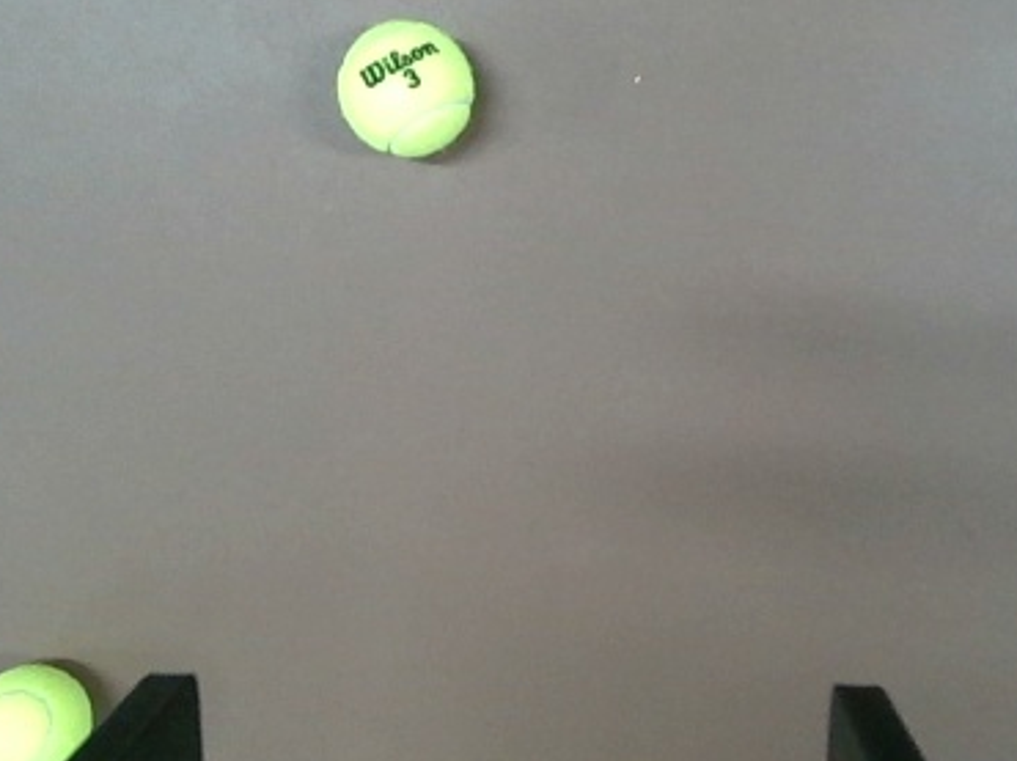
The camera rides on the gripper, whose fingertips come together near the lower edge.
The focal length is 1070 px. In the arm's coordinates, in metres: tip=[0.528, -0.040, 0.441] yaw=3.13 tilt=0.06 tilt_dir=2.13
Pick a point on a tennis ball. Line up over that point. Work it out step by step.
Tennis ball: at (405, 83)
Going straight down, the gripper lands at: (541, 345)
Gap right in the image ≈ -0.063 m
Gap up in the image ≈ 0.140 m
Image right, in the arm's axes = (cos(yaw), sin(yaw)) = (cos(3.13), sin(3.13)) = (-1.000, 0.012)
Image up, in the arm's axes = (-sin(yaw), cos(yaw)) = (-0.012, -1.000)
Move = gap right × image right + gap up × image up = -0.063 × (-1.000, 0.012) + 0.140 × (-0.012, -1.000) = (0.061, -0.141) m
Goal = tip + move = (0.528, -0.040) + (0.061, -0.141) = (0.589, -0.181) m
Distance to move = √(0.061² + (-0.141)²) = 0.154 m
Lined up before the move (within 0.02 m)? 0.154 ≥ 0.02, so no
